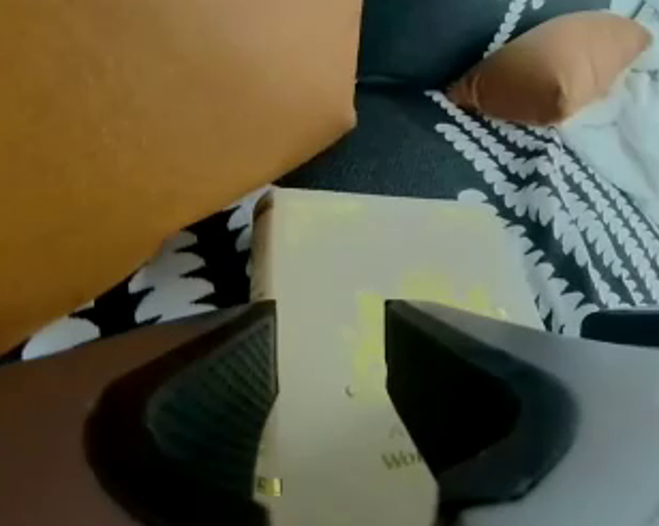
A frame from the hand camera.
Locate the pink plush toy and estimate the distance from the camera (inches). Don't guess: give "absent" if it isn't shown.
absent
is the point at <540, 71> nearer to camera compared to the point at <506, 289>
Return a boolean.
False
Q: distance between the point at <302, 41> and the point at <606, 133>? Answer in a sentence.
In the real scene, the point at <302, 41> and the point at <606, 133> are separated by 19.5 in, point to point.
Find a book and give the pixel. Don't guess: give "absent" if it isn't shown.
<388, 249>
